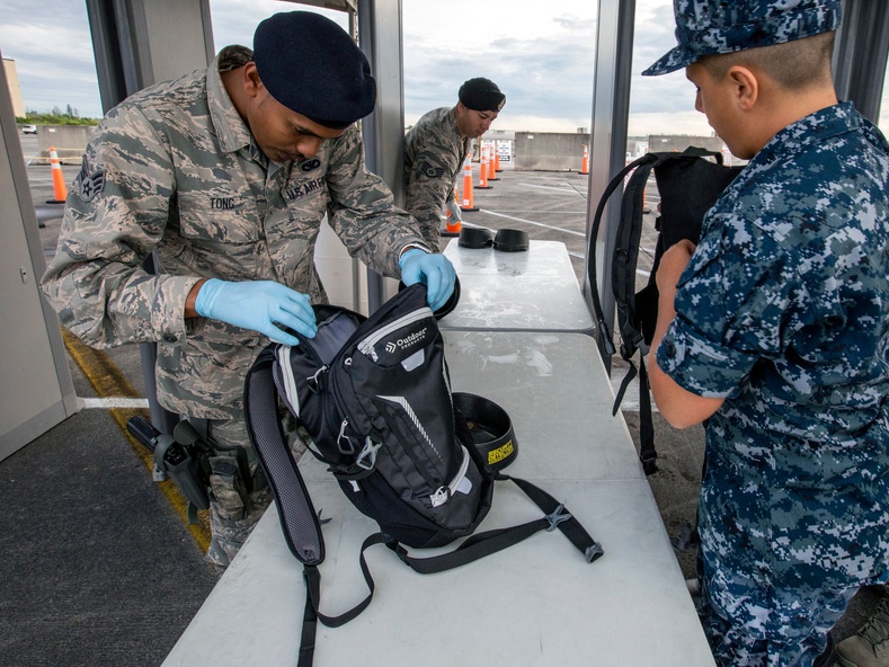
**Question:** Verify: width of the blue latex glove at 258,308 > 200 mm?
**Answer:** No

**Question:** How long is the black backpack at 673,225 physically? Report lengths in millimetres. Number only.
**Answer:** 478

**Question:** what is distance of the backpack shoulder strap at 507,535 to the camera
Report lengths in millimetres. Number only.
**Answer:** 1023

